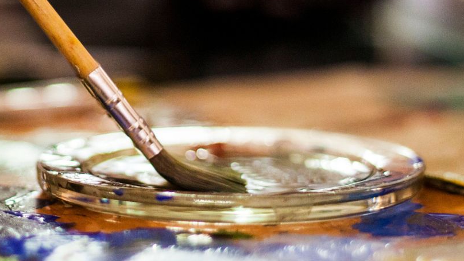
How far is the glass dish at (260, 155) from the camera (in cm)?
42.4
